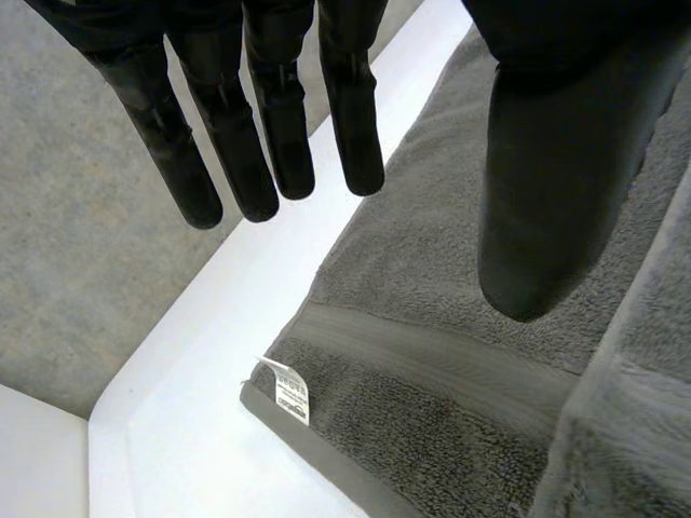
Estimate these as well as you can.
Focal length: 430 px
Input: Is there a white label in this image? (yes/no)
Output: yes
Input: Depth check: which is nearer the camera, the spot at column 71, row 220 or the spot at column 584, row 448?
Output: the spot at column 584, row 448
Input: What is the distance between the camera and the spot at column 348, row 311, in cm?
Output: approx. 34.2 cm
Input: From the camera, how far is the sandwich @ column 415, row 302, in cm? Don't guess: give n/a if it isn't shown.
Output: n/a
